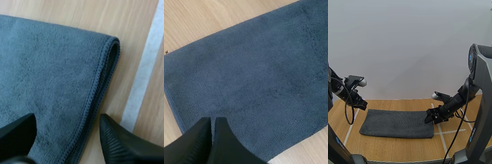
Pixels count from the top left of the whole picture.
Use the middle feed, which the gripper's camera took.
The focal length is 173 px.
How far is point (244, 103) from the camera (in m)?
0.24
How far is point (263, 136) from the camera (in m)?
0.23
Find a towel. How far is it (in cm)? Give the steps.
Pixel: (273, 78)
Edges: (248, 20), (301, 140)
Size in pixels = √((301 - 248)² + (140 - 20)²) = 131 px
Physical size ≈ 19.6 cm
Depth = focal length × physical size / size in pixels = 173 × 19.6 / 131 = 25.9 cm
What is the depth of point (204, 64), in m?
0.25
